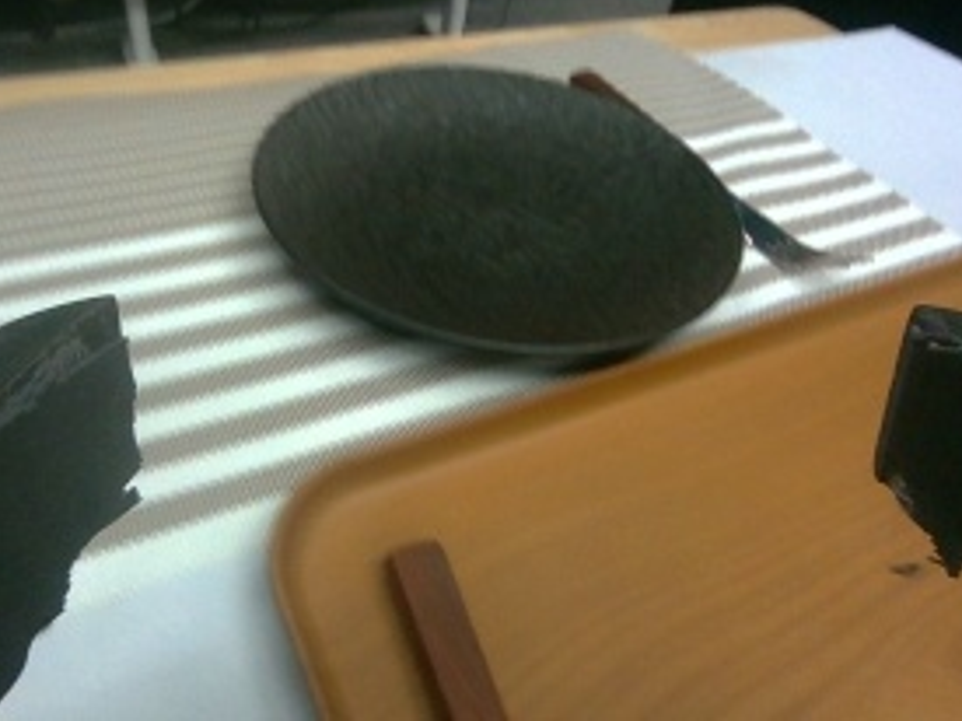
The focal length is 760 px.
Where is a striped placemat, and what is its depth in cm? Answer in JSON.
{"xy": [82, 197], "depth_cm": 32.2}
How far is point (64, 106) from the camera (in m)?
0.38
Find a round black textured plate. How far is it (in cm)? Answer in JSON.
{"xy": [501, 215], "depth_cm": 33.3}
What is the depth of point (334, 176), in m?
0.33
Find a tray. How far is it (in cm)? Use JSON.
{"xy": [697, 572], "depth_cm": 22.1}
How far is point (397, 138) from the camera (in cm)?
35.9
